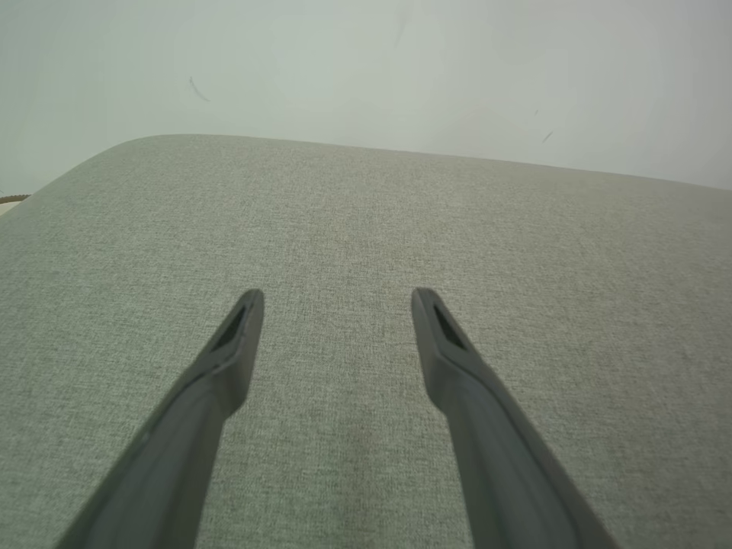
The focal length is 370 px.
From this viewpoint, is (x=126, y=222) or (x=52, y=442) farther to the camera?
(x=126, y=222)

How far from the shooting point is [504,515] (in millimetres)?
57

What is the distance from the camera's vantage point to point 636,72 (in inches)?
22.35

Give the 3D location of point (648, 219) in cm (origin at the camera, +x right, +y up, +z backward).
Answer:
(24.7, 4.8, -33.8)

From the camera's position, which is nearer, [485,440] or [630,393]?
[485,440]

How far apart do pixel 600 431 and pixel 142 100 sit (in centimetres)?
69.7

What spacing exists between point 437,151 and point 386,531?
58.4cm

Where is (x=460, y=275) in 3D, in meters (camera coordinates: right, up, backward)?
(0.059, -0.001, -0.238)

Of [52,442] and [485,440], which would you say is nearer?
[485,440]

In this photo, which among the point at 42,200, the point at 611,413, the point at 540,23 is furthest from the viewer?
the point at 540,23

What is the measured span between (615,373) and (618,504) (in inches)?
2.73

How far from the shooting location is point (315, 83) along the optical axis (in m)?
0.56

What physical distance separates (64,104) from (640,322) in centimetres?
79.1

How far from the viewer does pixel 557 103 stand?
23.25 inches

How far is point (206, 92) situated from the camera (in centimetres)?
55.9

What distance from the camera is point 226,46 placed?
530mm

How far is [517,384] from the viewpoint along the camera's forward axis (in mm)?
184

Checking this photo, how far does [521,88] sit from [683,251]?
0.39m

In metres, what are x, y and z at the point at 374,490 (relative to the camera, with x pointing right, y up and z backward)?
(0.003, -0.086, -0.142)

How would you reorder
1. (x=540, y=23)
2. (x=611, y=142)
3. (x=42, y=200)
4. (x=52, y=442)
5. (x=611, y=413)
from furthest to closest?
(x=611, y=142)
(x=540, y=23)
(x=42, y=200)
(x=611, y=413)
(x=52, y=442)

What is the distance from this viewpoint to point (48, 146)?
0.58 meters

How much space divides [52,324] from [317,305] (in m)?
0.14

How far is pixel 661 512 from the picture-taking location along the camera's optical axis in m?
0.15
